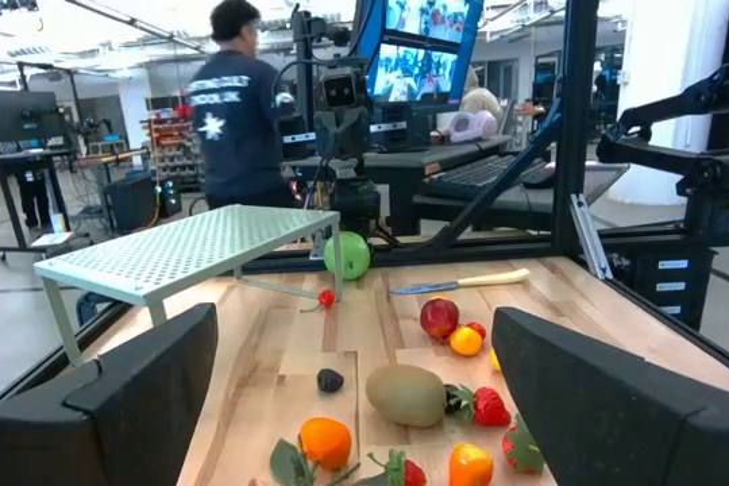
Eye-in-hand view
| TCP centering move for the fruit seen at (405, 396) (millimetres; positive means right and down) | (67, 198) |
| fingertips to the fruit seen at (405, 396) along approach axis (millimetres) | 219 |
